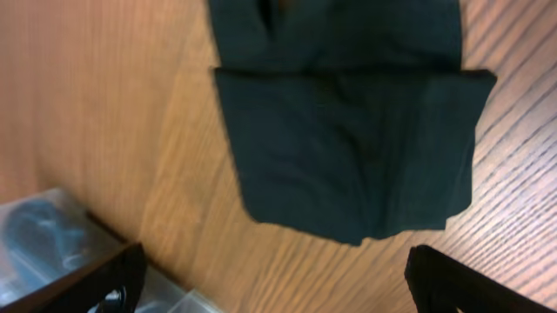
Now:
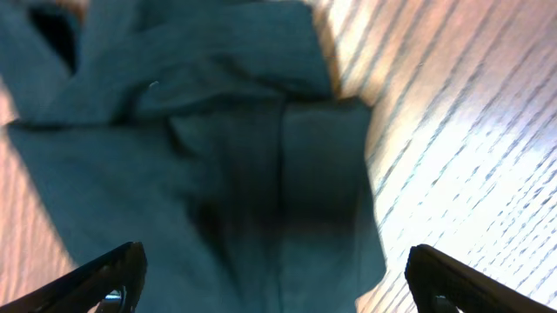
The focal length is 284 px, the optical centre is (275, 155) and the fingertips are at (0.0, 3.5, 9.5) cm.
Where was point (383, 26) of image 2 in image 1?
[510, 18]
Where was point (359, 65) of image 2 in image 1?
[483, 46]
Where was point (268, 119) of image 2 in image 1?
[417, 82]
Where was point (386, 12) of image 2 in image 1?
[515, 8]
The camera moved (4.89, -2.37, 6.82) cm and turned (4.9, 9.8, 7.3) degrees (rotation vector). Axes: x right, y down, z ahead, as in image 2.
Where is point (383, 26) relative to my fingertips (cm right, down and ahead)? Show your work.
In image 1: (510, 18)
Lens distortion: small
Without the rotation = (510, 18) rotated by (-4.9, -9.8, -7.3) degrees = (417, 38)
Shift in x = 417 - 383 = 34 px
Pixels from centre = 417 - 275 = 142 px
Depth = (focal length × move right - pixels from centre × move ahead) / shift = (284 × 4.89 - 142 × 6.82) / 34 = (1388.76 - 968.44) / 34 = 420.32 / 34 = 12.4 cm
Right of the camera = (x - centre x) × depth / focal length = (383 - 275) × 12.4 / 284 = 4.7 cm
Down from the camera = (y - centre y) × depth / focal length = (26 - 155) × 12.4 / 284 = -5.6 cm
From the fingertips = (right, down, depth) - fingertips = (4.7, -5.6, 12.4) - (0.0, 3.5, 9.5) = (4.7, -9.1, 2.9) cm
If I closed now, would that point be between the fingertips? no
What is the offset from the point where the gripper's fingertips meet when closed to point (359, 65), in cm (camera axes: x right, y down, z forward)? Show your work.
In image 1: (483, 46)
Lens distortion: small
Without the rotation = (483, 46) rotated by (-4.9, -9.8, -7.3) degrees = (400, 62)
Shift in x = 400 - 359 = 41 px
Pixels from centre = 400 - 275 = 125 px
Depth = (focal length × move right - pixels from centre × move ahead) / shift = (284 × 4.89 - 125 × 6.82) / 41 = (1388.76 - 852.5) / 41 = 536.26 / 41 = 13.1 cm
Right of the camera = (x - centre x) × depth / focal length = (359 - 275) × 13.1 / 284 = 3.9 cm
Down from the camera = (y - centre y) × depth / focal length = (65 - 155) × 13.1 / 284 = -4.2 cm
From the fingertips = (right, down, depth) - fingertips = (3.9, -4.2, 13.1) - (0.0, 3.5, 9.5) = (3.9, -7.7, 3.6) cm
If I closed now, would that point be between the fingertips? no
